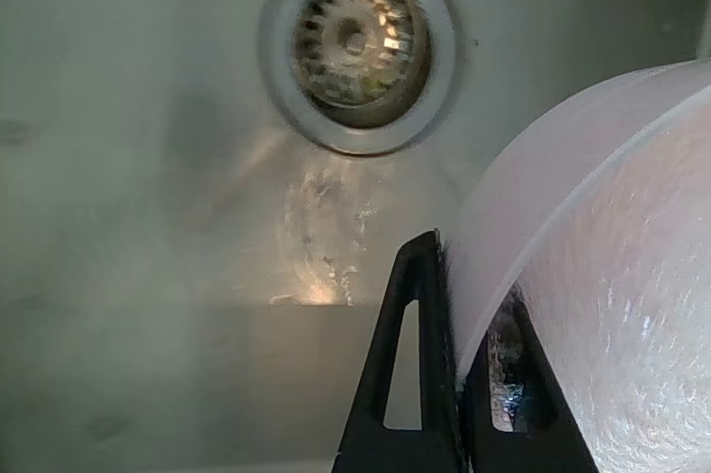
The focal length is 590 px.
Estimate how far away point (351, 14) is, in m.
0.330
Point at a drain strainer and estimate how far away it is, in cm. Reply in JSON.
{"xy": [356, 37], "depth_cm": 33.5}
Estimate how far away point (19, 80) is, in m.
0.289
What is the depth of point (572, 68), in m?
0.380
